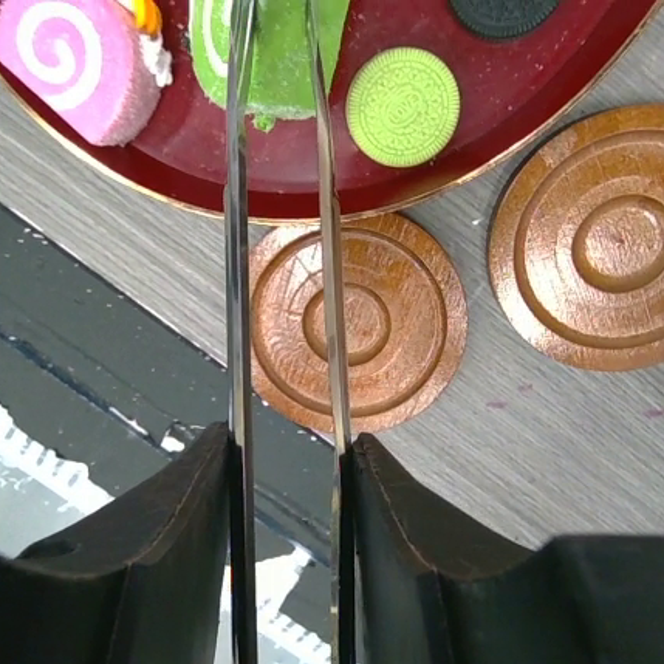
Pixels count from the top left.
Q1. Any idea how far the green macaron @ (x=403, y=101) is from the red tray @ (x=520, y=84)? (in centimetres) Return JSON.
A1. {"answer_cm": 4.7}

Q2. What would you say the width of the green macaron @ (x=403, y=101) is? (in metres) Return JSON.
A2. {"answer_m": 0.044}

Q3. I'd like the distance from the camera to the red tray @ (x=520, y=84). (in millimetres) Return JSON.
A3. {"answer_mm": 238}

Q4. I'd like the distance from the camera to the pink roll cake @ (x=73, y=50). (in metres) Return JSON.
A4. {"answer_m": 0.224}

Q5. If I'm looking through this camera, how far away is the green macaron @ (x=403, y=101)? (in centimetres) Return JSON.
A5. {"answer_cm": 23.9}

